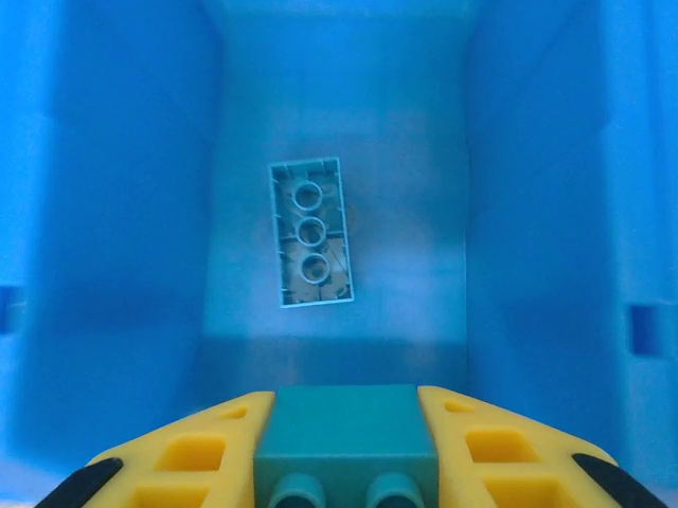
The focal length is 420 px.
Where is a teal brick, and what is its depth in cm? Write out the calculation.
Location: (342, 436)
Edges: (259, 446), (434, 446)
Size in the image = 434 − 259 = 175 px
Real size ≈ 2.8 cm
Depth = focal length × real size / size in the image = 420 × 2.8 / 175 = 6.7 cm
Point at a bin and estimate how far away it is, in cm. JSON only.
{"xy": [500, 131], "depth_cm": 16.1}
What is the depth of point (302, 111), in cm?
21.1
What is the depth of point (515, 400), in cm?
13.8
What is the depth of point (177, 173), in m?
0.168
